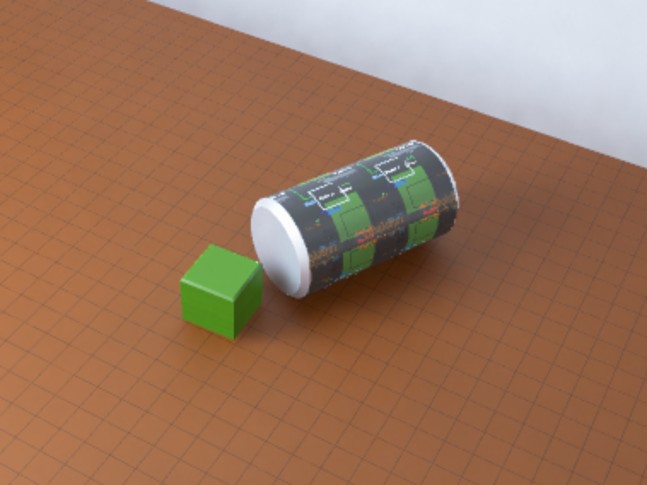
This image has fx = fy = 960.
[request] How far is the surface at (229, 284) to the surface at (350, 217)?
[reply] roughly 8.4 centimetres
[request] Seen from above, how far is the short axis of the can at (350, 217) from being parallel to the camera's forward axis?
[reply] roughly 34°
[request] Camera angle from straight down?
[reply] roughly 47°
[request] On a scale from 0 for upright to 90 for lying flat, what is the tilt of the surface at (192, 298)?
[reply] roughly 0°
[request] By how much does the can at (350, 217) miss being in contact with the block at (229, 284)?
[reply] roughly 1.3 centimetres
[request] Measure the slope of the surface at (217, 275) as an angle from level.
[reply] roughly 0°
